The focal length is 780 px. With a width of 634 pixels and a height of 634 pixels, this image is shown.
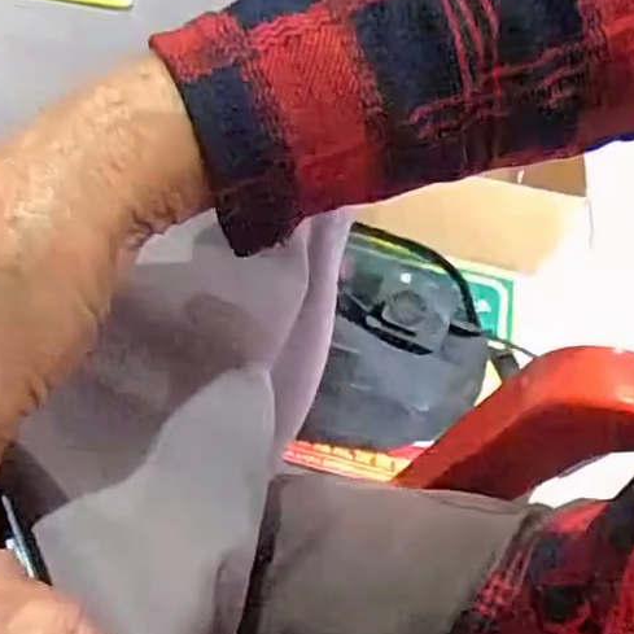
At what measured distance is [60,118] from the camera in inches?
7.05

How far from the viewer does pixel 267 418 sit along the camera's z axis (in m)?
0.276

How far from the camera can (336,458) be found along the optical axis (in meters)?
0.719

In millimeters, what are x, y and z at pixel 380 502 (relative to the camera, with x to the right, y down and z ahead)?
(30, 89, 377)

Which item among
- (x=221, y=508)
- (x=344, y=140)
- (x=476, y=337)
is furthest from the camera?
(x=476, y=337)

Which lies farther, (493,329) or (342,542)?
(493,329)

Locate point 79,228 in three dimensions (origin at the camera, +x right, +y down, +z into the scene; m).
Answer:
(-0.054, -0.020, 0.177)

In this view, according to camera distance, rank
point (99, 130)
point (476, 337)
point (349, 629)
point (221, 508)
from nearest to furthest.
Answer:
point (99, 130)
point (221, 508)
point (349, 629)
point (476, 337)

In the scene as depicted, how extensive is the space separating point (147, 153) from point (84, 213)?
0.79 inches

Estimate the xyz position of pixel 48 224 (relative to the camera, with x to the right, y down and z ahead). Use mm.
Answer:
(-60, -21, 173)

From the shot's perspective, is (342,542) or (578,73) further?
(342,542)

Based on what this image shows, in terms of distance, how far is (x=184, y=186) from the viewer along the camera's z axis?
0.632 feet

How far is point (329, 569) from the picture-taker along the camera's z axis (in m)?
0.355

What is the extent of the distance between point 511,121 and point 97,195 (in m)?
0.115

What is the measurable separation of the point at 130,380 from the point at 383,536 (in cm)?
15.7

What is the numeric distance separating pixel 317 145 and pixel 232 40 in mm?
33

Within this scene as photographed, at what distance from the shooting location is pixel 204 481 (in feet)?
0.852

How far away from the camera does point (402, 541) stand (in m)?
0.363

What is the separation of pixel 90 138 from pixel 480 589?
266 mm

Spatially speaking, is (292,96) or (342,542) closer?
(292,96)

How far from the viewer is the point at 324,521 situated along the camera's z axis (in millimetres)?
366

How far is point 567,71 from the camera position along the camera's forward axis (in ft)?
0.689

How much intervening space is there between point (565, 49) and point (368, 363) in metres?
0.535
